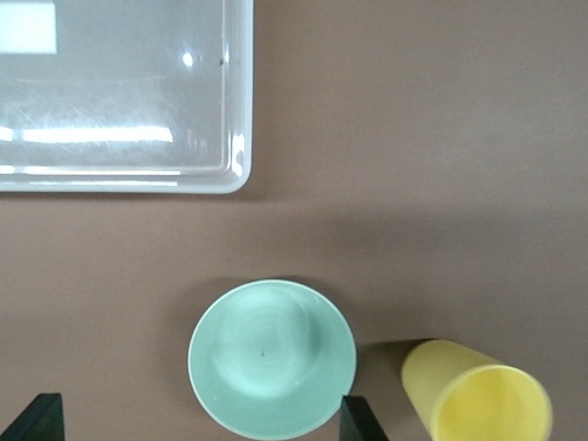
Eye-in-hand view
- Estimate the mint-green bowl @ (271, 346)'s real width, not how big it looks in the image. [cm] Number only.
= 12.1
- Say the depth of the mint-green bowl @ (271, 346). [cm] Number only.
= 38.1
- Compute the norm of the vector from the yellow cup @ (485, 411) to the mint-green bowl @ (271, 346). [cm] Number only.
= 16.2
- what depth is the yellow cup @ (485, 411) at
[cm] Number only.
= 34.0
